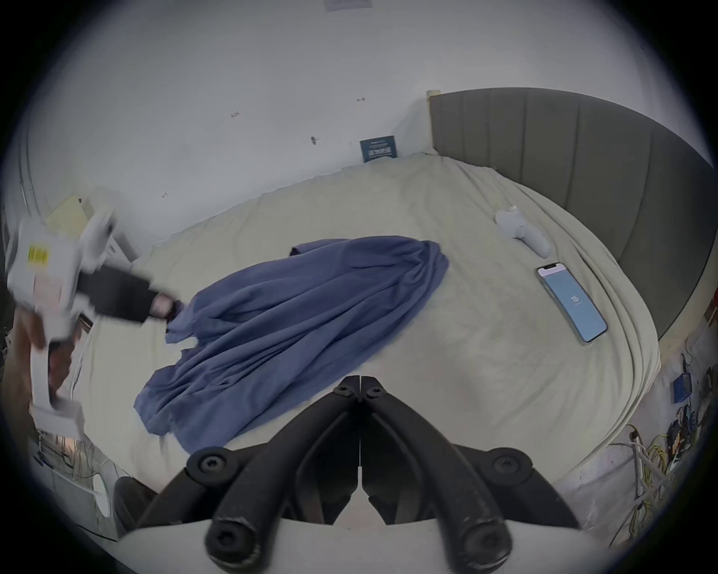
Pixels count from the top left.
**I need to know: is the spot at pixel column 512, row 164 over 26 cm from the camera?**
Yes.

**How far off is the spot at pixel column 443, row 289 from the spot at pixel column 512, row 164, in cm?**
45.0 cm.

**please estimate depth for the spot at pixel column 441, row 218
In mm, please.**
394 mm.

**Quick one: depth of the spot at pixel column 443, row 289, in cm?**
28.0 cm.

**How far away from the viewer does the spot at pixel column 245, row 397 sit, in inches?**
8.2 in.

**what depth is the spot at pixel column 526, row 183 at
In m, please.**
0.377 m.

